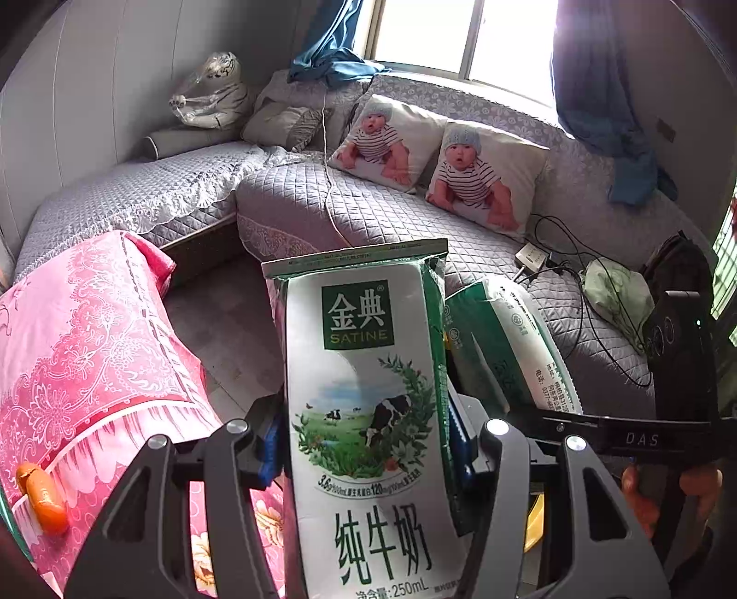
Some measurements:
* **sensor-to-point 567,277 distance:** 29 inches
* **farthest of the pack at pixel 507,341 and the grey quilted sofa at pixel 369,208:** the grey quilted sofa
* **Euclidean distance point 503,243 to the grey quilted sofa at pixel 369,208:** 17 inches
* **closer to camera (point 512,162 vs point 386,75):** point 512,162
